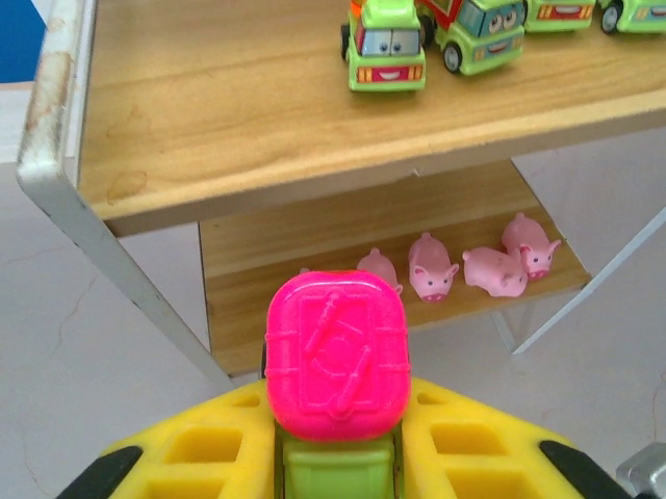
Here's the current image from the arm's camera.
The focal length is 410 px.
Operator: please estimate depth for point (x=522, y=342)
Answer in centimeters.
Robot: 41.7 centimeters
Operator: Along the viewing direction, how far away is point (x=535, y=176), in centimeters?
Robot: 58.9 centimeters
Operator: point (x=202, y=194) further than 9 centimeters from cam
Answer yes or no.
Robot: yes
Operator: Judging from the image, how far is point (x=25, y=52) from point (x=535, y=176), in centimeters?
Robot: 67.9 centimeters
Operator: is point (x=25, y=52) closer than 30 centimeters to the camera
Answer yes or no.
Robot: no
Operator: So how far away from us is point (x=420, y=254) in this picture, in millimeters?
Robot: 297 millimeters
